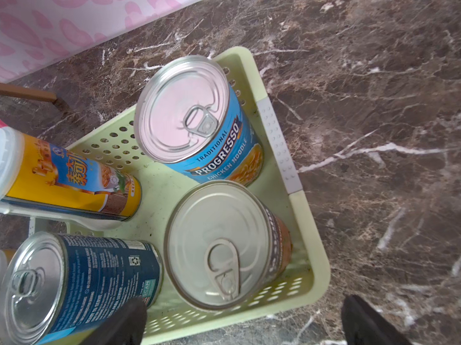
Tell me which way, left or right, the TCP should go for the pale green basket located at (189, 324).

left

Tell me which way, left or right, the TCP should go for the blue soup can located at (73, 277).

left

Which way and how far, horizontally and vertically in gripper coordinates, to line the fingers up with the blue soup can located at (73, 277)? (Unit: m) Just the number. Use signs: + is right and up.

-0.137, -0.049

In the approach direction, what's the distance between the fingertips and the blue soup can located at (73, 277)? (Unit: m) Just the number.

0.060

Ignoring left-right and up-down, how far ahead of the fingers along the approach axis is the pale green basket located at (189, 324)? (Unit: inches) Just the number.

1.4

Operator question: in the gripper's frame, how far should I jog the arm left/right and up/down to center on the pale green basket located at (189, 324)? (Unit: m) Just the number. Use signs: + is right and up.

-0.039, -0.067

